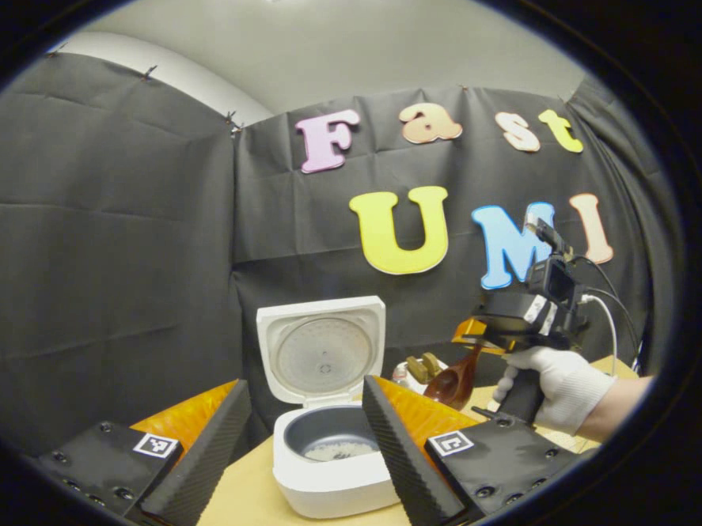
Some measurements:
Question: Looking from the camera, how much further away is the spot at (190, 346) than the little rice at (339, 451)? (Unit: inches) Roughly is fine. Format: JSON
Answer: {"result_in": 11}

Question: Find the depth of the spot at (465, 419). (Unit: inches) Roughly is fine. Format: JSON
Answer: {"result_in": 3}

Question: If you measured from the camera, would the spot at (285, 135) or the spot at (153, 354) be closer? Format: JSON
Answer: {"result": "spot at (153, 354)"}

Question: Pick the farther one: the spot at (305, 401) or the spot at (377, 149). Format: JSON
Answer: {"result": "spot at (377, 149)"}

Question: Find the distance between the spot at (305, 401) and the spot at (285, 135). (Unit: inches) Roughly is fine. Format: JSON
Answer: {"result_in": 48}

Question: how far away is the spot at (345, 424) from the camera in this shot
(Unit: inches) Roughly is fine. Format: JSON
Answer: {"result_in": 18}

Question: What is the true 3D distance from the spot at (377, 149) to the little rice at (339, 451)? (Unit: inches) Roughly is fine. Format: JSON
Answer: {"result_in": 45}

